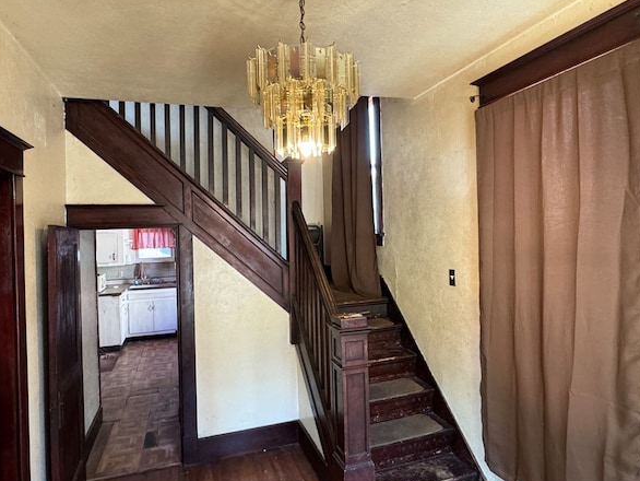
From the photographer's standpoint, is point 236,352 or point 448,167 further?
point 236,352

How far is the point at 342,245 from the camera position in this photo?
4.03 m

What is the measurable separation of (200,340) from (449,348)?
190cm

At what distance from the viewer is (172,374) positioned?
5.13 metres

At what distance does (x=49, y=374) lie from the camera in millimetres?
2181

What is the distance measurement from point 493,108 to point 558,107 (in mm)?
399

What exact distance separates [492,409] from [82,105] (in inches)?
132

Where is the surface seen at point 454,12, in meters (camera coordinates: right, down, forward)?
(0.60, -1.01, 1.74)

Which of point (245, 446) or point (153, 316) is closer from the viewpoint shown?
point (245, 446)

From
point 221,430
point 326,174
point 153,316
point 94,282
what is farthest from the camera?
point 153,316

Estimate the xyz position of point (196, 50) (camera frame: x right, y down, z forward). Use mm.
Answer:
(-647, -989, 2019)

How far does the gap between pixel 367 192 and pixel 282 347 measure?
1.58 meters

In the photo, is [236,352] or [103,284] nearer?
[236,352]

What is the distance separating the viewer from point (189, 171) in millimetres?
3585

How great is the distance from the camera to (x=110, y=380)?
4.90m

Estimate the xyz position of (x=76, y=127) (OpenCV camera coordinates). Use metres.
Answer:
(-1.76, -0.82, 2.80)

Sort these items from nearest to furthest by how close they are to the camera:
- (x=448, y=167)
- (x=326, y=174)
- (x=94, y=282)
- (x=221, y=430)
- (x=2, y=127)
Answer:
(x=2, y=127), (x=448, y=167), (x=221, y=430), (x=94, y=282), (x=326, y=174)

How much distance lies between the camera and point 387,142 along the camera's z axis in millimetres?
3453

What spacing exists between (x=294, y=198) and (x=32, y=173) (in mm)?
1787

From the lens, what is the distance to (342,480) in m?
2.33

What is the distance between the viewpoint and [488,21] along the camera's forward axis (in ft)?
6.03

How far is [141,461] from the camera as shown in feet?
10.2

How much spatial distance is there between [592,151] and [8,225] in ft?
8.65
